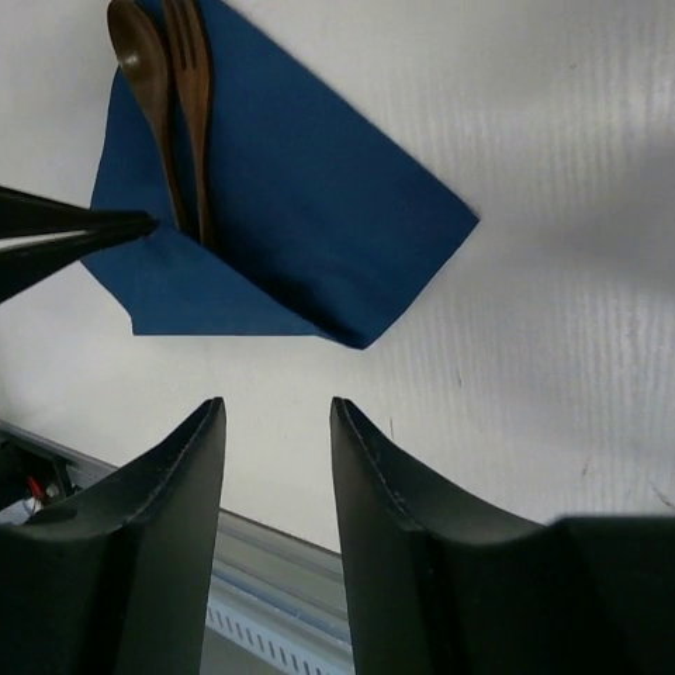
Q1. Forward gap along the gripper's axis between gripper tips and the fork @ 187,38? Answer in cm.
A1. 18.2

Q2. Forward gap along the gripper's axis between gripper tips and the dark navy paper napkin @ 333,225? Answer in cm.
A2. 11.2

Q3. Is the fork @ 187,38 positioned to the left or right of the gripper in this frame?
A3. left

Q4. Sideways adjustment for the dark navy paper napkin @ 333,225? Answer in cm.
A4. 2.4 right

